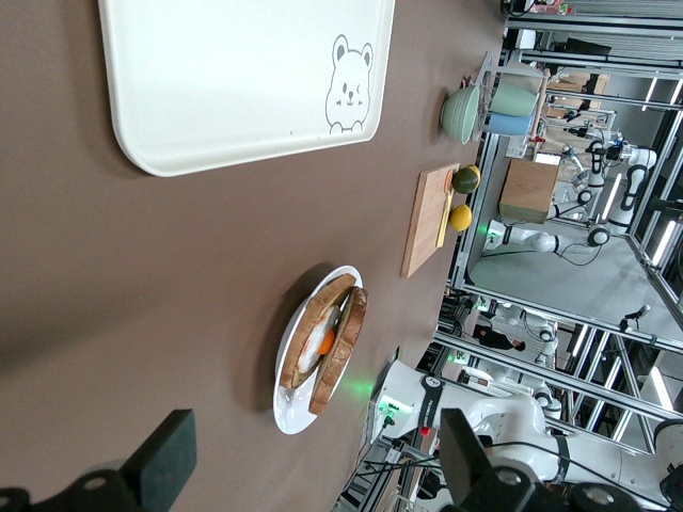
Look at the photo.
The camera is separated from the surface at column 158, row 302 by 29.7 cm.
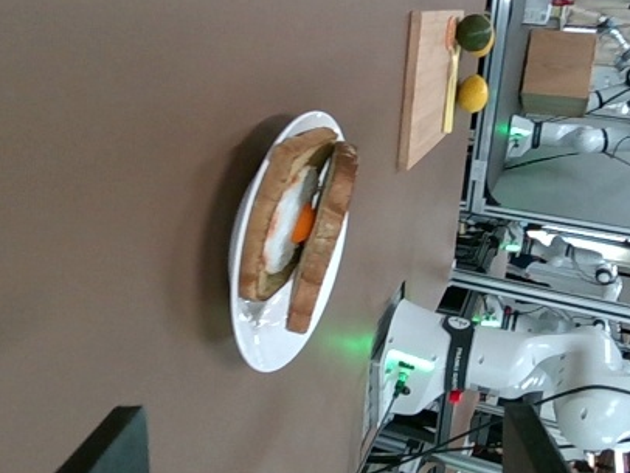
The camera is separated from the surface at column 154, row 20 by 33.8 cm.
